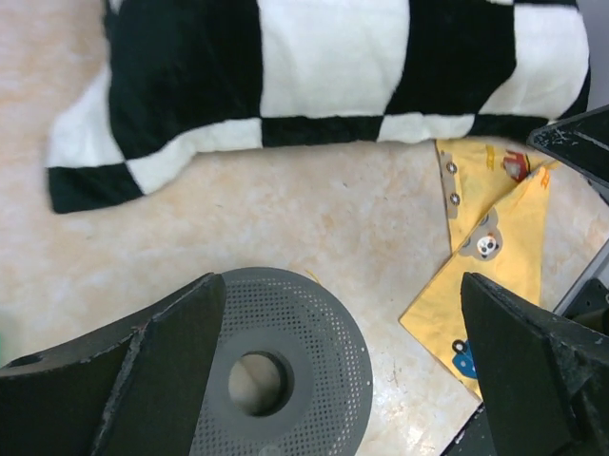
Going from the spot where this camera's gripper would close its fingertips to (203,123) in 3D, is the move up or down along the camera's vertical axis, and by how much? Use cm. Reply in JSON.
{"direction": "up", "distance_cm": 12.3}

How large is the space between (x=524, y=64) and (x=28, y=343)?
598mm

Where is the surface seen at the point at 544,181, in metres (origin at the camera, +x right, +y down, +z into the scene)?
(0.357, -0.069, 0.578)

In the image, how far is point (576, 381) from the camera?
7.1 centimetres

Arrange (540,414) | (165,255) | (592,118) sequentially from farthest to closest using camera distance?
(165,255), (592,118), (540,414)

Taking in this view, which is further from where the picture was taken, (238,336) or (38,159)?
(38,159)

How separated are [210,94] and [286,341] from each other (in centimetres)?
23.8

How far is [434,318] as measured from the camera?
476 mm

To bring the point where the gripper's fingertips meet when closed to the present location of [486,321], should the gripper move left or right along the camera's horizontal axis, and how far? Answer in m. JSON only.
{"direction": "right", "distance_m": 0.041}

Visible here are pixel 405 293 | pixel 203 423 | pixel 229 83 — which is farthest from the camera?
pixel 405 293

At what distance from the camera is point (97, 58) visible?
19.60 inches

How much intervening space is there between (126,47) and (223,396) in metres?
0.313

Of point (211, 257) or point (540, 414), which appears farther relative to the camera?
point (211, 257)

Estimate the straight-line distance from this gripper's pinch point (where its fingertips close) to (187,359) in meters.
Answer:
0.058

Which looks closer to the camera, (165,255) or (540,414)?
(540,414)

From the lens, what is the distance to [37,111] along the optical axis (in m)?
0.457

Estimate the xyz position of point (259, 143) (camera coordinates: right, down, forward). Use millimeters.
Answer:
(-49, -93, 459)

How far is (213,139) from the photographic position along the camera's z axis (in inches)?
17.32

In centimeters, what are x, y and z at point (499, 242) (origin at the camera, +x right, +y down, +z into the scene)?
(26.2, 2.0, 53.1)

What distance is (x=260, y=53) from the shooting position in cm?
38.2

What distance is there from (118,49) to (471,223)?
45.2cm

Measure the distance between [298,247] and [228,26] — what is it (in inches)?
9.22

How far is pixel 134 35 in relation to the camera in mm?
372

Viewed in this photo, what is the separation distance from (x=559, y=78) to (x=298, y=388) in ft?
1.656

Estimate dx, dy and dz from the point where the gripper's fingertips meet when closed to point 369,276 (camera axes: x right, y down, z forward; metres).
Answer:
(0.064, 0.038, 0.333)

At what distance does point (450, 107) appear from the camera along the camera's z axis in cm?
50.0

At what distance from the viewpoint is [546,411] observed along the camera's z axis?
0.268ft
